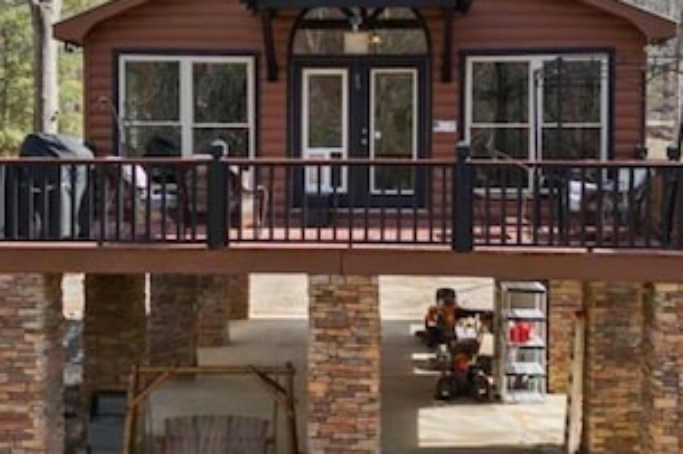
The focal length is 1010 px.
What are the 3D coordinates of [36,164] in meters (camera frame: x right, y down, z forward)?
(-2.63, -0.54, 8.68)

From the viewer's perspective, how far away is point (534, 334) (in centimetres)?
1356

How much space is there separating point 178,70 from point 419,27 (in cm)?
278

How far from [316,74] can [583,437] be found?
501cm

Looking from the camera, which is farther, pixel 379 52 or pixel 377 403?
pixel 379 52

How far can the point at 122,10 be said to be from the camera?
36.3 ft

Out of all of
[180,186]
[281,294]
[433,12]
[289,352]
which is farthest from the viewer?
[281,294]

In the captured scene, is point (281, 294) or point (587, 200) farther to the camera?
point (281, 294)

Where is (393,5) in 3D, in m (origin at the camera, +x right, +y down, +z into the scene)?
(0.53, -2.30, 10.36)

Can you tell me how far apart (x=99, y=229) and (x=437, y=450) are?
500 cm

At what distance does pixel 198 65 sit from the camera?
11.4m

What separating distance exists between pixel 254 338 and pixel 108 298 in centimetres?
566

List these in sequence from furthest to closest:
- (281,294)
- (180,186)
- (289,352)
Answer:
(281,294) → (289,352) → (180,186)

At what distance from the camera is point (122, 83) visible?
37.4 ft

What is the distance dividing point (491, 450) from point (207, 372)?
3.91 metres

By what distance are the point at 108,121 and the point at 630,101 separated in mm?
5852

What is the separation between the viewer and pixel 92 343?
12348 mm

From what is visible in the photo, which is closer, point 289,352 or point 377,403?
point 377,403

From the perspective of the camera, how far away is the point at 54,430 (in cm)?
915

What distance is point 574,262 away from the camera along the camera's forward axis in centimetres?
854

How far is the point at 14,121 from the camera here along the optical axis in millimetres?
23422

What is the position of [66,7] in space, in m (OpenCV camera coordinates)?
(-6.58, -5.24, 23.82)

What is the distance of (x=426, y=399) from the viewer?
13.8 metres
